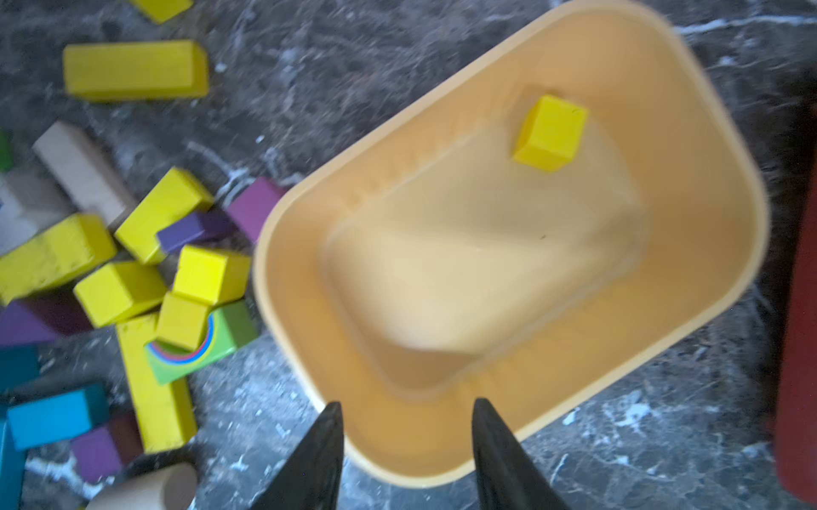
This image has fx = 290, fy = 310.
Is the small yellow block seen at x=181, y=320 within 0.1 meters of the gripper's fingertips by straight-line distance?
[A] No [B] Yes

A

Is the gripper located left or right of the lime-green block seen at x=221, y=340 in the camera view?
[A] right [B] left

A

